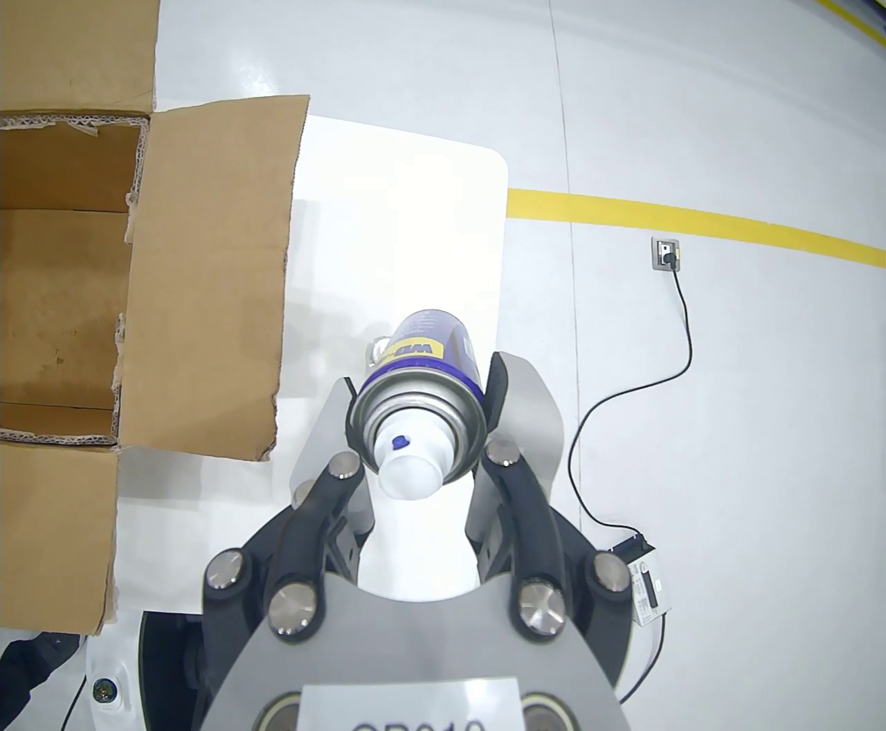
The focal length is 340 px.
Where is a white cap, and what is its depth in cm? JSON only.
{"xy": [413, 442], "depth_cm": 8.9}
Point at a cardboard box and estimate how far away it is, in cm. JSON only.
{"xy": [146, 232], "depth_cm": 21.2}
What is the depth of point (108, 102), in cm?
20.9
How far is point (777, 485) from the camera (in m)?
1.172
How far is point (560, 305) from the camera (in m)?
1.052
